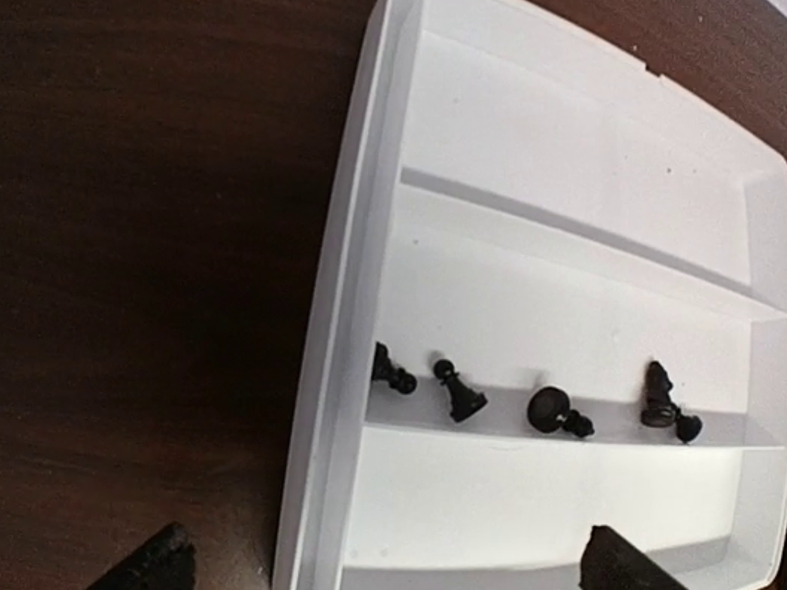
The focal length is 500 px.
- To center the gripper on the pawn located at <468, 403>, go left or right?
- Right
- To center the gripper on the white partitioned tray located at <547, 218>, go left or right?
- Right
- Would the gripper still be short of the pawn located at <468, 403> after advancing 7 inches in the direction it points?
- No
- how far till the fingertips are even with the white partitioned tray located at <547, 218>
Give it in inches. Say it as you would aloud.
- Six inches
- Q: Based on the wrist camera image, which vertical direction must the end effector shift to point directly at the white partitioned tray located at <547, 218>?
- Up
